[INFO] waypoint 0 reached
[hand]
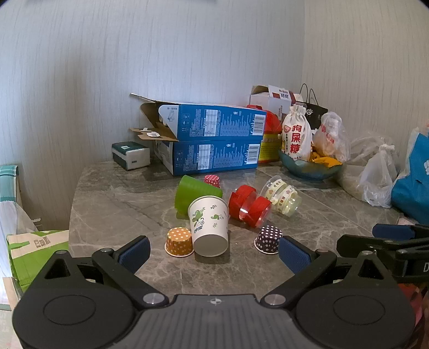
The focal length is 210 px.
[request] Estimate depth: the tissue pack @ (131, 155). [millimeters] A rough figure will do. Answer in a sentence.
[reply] The camera's distance to the tissue pack @ (131, 155) comes out to 585 millimeters.
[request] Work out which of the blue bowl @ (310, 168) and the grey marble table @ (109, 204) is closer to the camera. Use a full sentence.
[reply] The blue bowl @ (310, 168) and the grey marble table @ (109, 204) differ in depth, and the closer of them is the grey marble table.
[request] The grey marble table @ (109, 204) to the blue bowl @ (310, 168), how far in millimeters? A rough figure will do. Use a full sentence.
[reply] The actual distance between the grey marble table @ (109, 204) and the blue bowl @ (310, 168) is close to 559 millimeters.
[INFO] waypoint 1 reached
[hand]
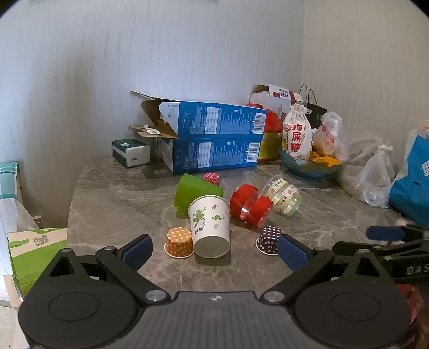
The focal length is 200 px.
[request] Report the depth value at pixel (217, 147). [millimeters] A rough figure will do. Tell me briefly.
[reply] Pixel (217, 147) has a depth from the camera of 578 millimeters.
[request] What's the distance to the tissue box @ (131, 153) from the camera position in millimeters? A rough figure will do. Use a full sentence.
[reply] The z-distance from the camera to the tissue box @ (131, 153) is 559 millimeters.
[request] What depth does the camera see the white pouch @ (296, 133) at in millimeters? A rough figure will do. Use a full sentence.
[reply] The camera is separated from the white pouch @ (296, 133) by 575 millimeters.
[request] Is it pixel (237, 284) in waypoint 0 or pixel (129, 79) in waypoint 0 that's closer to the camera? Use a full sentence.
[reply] Between pixel (237, 284) in waypoint 0 and pixel (129, 79) in waypoint 0, the lens is nearest to pixel (237, 284) in waypoint 0.
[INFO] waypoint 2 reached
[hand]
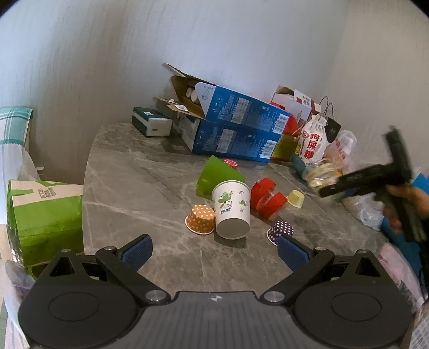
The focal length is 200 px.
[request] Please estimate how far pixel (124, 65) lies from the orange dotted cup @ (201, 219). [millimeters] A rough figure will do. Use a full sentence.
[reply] From pixel (124, 65) to the orange dotted cup @ (201, 219) it is 581 millimeters.
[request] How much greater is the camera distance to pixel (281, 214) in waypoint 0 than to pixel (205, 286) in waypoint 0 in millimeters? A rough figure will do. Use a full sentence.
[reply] The camera's distance to pixel (281, 214) in waypoint 0 is greater than its distance to pixel (205, 286) in waypoint 0 by 183 millimeters.
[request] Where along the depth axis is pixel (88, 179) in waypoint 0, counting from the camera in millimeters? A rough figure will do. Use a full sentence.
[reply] The camera is separated from pixel (88, 179) in waypoint 0 by 515 millimeters.
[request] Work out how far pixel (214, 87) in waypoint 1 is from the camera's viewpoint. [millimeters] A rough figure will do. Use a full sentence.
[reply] Looking through the camera, pixel (214, 87) in waypoint 1 is about 752 millimeters away.
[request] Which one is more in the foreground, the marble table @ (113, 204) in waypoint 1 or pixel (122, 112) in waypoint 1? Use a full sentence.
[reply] In the depth comparison of the marble table @ (113, 204) in waypoint 1 and pixel (122, 112) in waypoint 1, the closer one is the marble table @ (113, 204) in waypoint 1.
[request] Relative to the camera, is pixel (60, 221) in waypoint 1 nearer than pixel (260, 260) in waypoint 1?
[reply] No
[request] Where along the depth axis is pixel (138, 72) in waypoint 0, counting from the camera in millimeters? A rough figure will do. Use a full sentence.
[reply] The distance from the camera to pixel (138, 72) in waypoint 0 is 634 millimeters.
